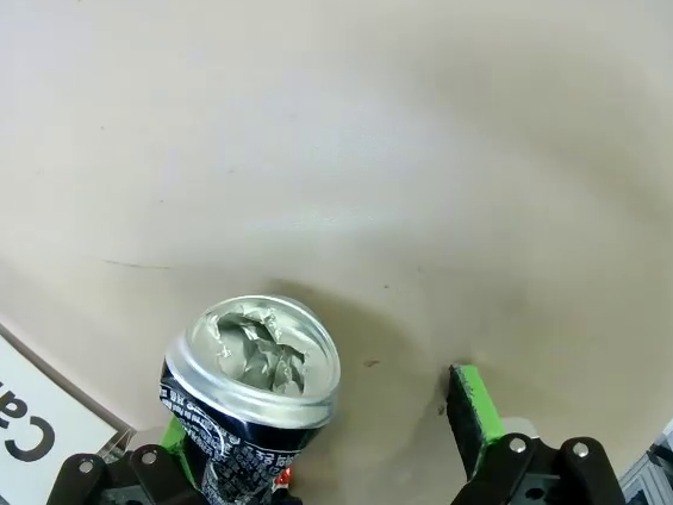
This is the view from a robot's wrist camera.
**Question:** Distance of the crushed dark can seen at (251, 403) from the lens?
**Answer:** 99 millimetres.

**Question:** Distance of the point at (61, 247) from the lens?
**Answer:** 178 millimetres.

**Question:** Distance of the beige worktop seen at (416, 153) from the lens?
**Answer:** 131 millimetres.

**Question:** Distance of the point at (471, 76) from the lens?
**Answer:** 121 millimetres.

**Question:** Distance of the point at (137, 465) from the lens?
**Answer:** 85 millimetres.

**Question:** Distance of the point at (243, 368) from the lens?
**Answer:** 109 millimetres.

